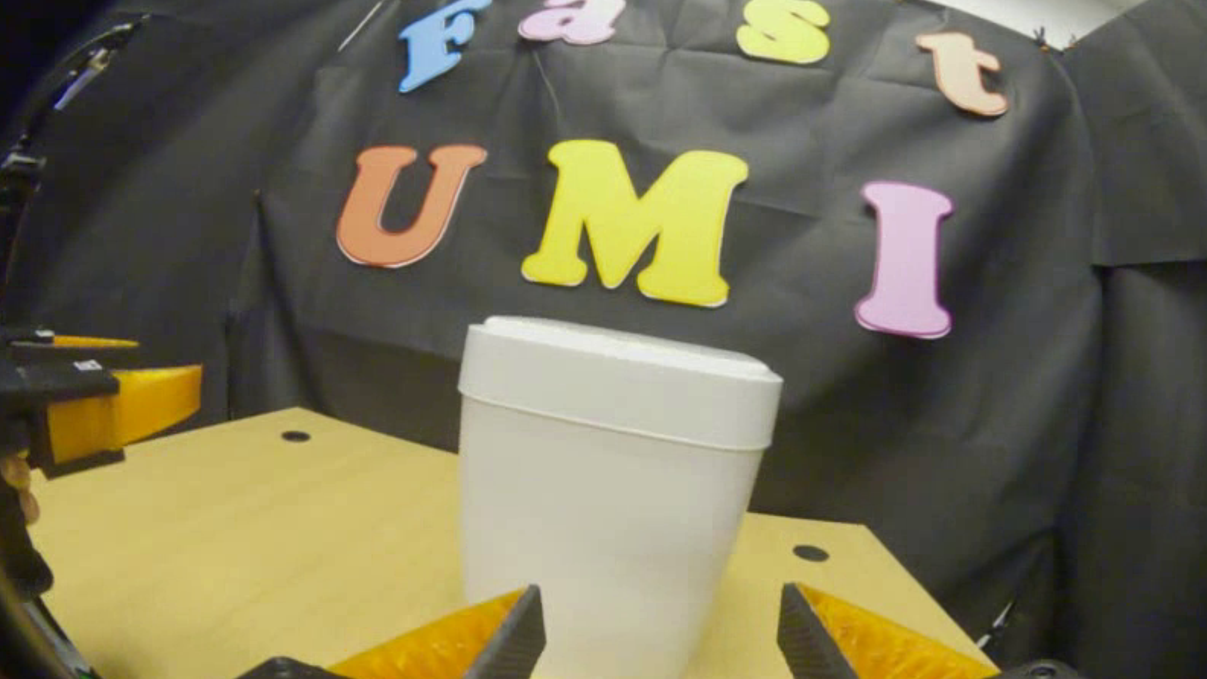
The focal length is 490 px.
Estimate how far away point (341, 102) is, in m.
0.748
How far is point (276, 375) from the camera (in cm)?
81.2
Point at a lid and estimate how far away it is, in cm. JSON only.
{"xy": [640, 384], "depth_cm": 27.0}
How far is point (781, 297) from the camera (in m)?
0.751
